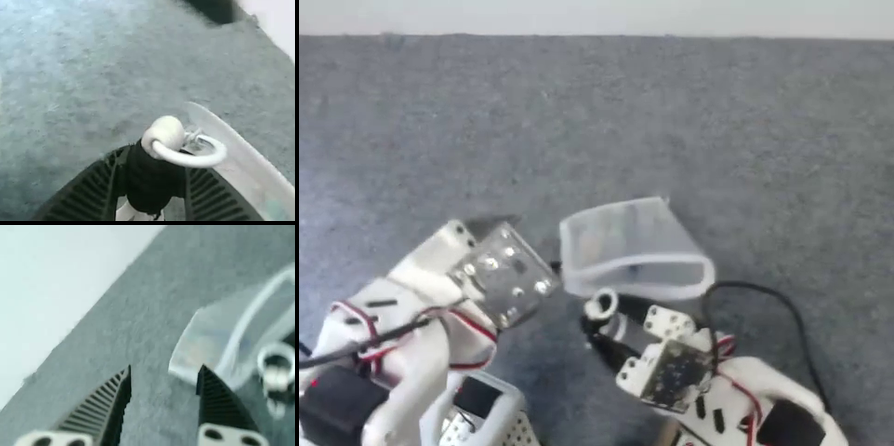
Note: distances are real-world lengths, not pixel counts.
* **Euclidean distance point x=43, y=201 to point x=96, y=54:** 17.3 cm
* **point x=143, y=207 z distance from camera:** 12.3 cm
* **point x=10, y=190 depth estimate:** 25.3 cm
* **shallower of point x=28, y=183 and point x=185, y=74:** point x=28, y=183
* **point x=205, y=207 range from camera:** 9.5 cm
* **point x=43, y=201 camera distance:** 25.6 cm
* **Euclidean point x=205, y=207–point x=10, y=190:** 20.1 cm
